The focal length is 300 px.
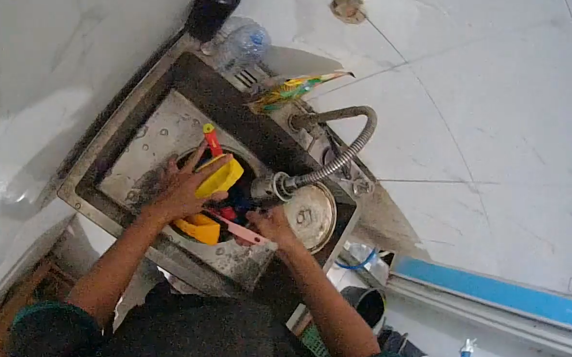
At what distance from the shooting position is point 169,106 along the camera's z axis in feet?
2.250

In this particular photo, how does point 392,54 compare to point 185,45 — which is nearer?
point 392,54

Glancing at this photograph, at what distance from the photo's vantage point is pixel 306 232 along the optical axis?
0.679 metres

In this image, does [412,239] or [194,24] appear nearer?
[194,24]

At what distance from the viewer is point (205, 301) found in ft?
1.663

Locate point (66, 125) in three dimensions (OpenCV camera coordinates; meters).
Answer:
(-0.278, -0.077, 0.303)

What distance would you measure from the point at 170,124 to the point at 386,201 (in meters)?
0.634

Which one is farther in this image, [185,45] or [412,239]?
[412,239]

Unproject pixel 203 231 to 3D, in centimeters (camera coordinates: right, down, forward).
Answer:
(-14.0, 9.1, 48.8)

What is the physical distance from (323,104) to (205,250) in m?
0.481

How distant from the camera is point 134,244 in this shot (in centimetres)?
41.9

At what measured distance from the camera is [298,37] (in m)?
0.503

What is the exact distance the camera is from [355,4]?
1.186 ft

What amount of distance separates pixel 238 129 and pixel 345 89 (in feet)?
1.002

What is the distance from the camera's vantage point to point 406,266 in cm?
165.7

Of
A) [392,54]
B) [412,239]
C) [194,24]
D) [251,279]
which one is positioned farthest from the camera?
[412,239]

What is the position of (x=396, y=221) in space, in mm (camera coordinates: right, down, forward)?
(371, 131, 931)

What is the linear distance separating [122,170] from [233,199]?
0.959 ft

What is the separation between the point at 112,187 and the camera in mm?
615

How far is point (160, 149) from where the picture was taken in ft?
2.231

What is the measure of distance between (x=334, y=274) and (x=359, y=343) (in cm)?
124.9

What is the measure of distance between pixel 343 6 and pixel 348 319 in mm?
464

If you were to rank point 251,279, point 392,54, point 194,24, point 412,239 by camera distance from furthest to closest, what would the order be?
point 412,239 → point 251,279 → point 194,24 → point 392,54
